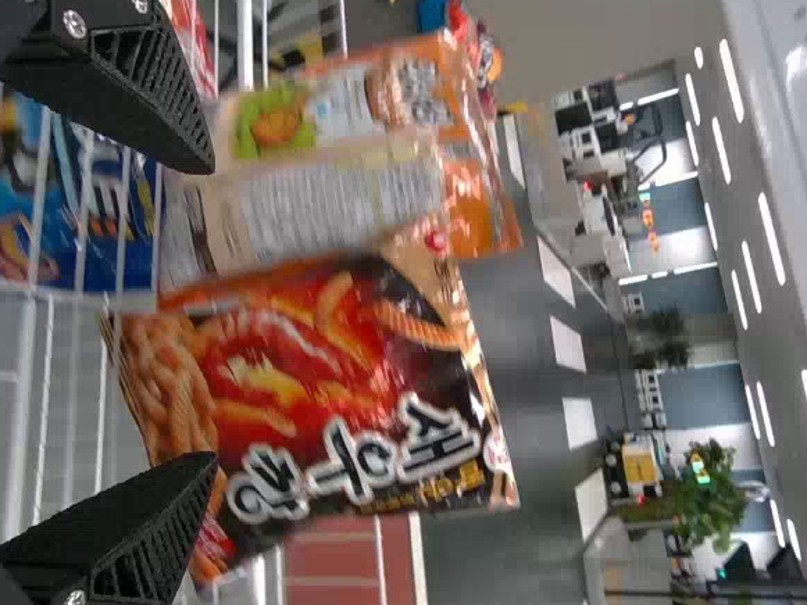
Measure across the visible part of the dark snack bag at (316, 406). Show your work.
True span ≈ 18.8 cm
Endpoints: (149, 455), (483, 358)
Span in pixels = sqrt((483 - 149)^2 + (455 - 358)^2) = 348 px
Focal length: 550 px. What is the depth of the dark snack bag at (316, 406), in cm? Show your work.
Depth = focal length * true span / span in pixels = 550 * 18.8 / 348 = 29.7 cm
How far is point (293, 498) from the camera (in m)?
0.275
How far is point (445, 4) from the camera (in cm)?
137.9
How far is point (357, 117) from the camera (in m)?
0.323
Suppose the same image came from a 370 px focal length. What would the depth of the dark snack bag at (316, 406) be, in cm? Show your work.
Depth = focal length * true span / span in pixels = 370 * 18.8 / 348 = 20.0 cm
